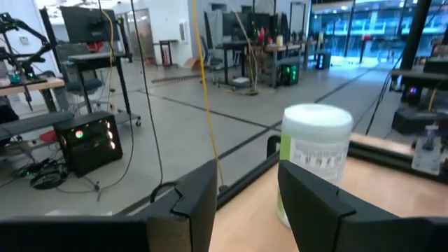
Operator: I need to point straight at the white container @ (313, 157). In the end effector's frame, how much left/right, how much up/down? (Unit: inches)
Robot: You'd move 4.8 inches right and 4.1 inches down.
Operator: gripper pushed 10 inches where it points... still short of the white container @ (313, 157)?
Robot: no
